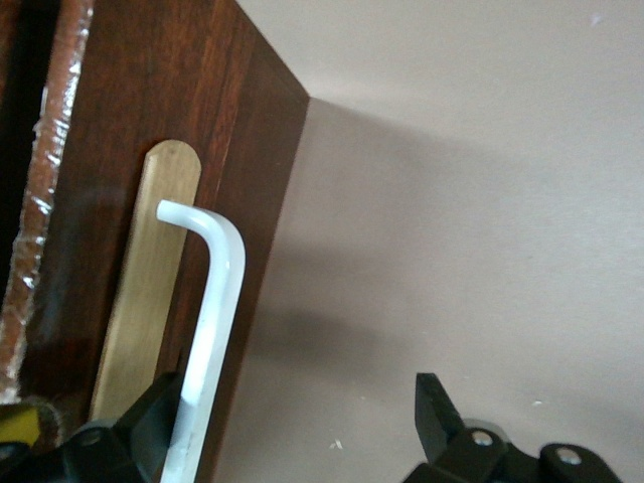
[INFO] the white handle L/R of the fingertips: left
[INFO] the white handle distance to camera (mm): 132
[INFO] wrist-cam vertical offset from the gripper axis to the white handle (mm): up: 69
